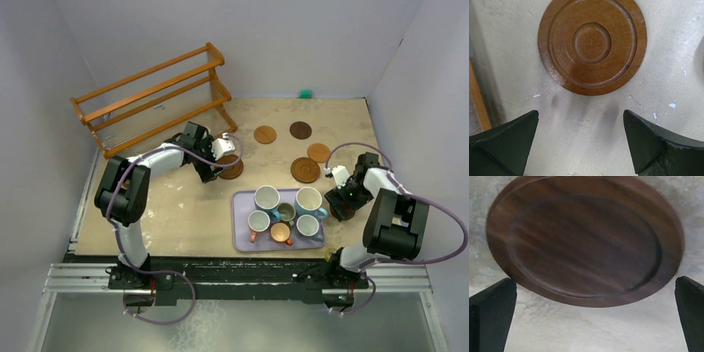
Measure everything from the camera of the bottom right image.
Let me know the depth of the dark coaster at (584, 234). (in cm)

roughly 11.9 cm

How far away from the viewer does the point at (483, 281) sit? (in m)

roughly 0.159 m

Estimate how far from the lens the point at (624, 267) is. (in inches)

roughly 5.2 in

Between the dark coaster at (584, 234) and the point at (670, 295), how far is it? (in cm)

roughly 7.9 cm

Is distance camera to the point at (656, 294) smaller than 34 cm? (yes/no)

yes

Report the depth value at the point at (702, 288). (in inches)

roughly 4.7 in

